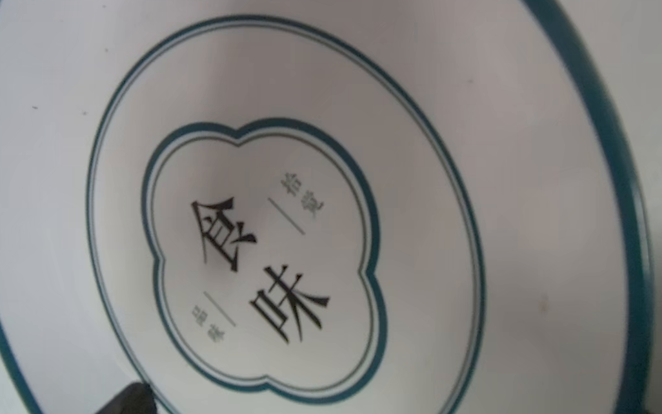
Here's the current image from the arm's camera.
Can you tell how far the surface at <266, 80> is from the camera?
103 mm
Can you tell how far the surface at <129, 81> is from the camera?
118 mm
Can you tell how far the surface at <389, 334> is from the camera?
108 mm
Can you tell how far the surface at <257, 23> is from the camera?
100 mm
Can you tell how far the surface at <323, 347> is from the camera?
116 mm
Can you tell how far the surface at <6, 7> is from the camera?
130 mm
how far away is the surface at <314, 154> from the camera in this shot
103 mm
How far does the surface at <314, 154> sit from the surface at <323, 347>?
47 mm
